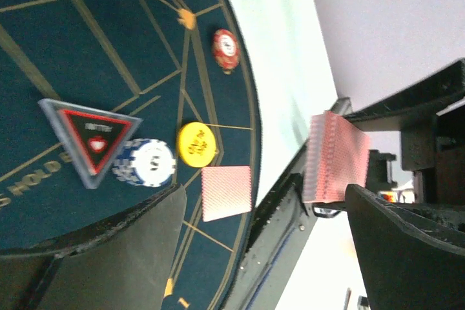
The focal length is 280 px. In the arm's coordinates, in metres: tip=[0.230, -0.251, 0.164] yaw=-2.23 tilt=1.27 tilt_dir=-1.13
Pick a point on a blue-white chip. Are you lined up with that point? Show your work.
Blue-white chip: pixel (144, 163)
Going straight down, the gripper lands at: (115, 189)
Error right in the picture: about 0.006 m
Error up in the picture: about 0.021 m
Picture right, in the arm's axes = (cos(yaw), sin(yaw)) = (cos(-2.23), sin(-2.23)) = (-0.612, -0.790)
Picture up, in the arm's axes = (-sin(yaw), cos(yaw)) = (0.790, -0.612)
Move = error right * picture right + error up * picture up = 0.006 * (-0.612, -0.790) + 0.021 * (0.790, -0.612) = (0.013, -0.018) m
Target = tip + move = (0.230, -0.251) + (0.013, -0.018) = (0.243, -0.269) m
Distance to move = sqrt(0.013^2 + (-0.018)^2) = 0.022 m
Lined up (within 0.02 m)? 0.022 >= 0.02, so no
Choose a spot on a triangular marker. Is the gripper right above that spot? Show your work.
Triangular marker: pixel (93, 132)
Going straight down, the gripper lands at: (115, 189)
Error right in the picture: about -0.026 m
Error up in the picture: about 0.045 m
Picture right, in the arm's axes = (cos(yaw), sin(yaw)) = (cos(-2.23), sin(-2.23)) = (-0.612, -0.790)
Picture up, in the arm's axes = (-sin(yaw), cos(yaw)) = (0.790, -0.612)
Move = error right * picture right + error up * picture up = -0.026 * (-0.612, -0.790) + 0.045 * (0.790, -0.612) = (0.051, -0.007) m
Target = tip + move = (0.230, -0.251) + (0.051, -0.007) = (0.281, -0.258) m
Distance to move = sqrt(0.051^2 + (-0.007)^2) = 0.051 m
Lined up (within 0.02 m)? 0.051 >= 0.02, so no
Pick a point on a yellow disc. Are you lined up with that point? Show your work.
Yellow disc: pixel (196, 135)
Going straight down, the gripper lands at: (115, 189)
Error right in the picture: about 0.082 m
Error up in the picture: about 0.059 m
Picture right, in the arm's axes = (cos(yaw), sin(yaw)) = (cos(-2.23), sin(-2.23)) = (-0.612, -0.790)
Picture up, in the arm's axes = (-sin(yaw), cos(yaw)) = (0.790, -0.612)
Move = error right * picture right + error up * picture up = 0.082 * (-0.612, -0.790) + 0.059 * (0.790, -0.612) = (-0.004, -0.101) m
Target = tip + move = (0.230, -0.251) + (-0.004, -0.101) = (0.226, -0.352) m
Distance to move = sqrt((-0.004)^2 + (-0.101)^2) = 0.101 m
Lined up (within 0.02 m)? 0.101 >= 0.02, so no
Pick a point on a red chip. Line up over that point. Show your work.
Red chip: pixel (224, 43)
Going straight down, the gripper lands at: (115, 189)
Error right in the picture: about 0.117 m
Error up in the picture: about 0.183 m
Picture right, in the arm's axes = (cos(yaw), sin(yaw)) = (cos(-2.23), sin(-2.23)) = (-0.612, -0.790)
Picture up, in the arm's axes = (-sin(yaw), cos(yaw)) = (0.790, -0.612)
Move = error right * picture right + error up * picture up = 0.117 * (-0.612, -0.790) + 0.183 * (0.790, -0.612) = (0.073, -0.204) m
Target = tip + move = (0.230, -0.251) + (0.073, -0.204) = (0.303, -0.455) m
Distance to move = sqrt(0.073^2 + (-0.204)^2) = 0.217 m
Lined up before the move (within 0.02 m)? 0.217 >= 0.02, so no
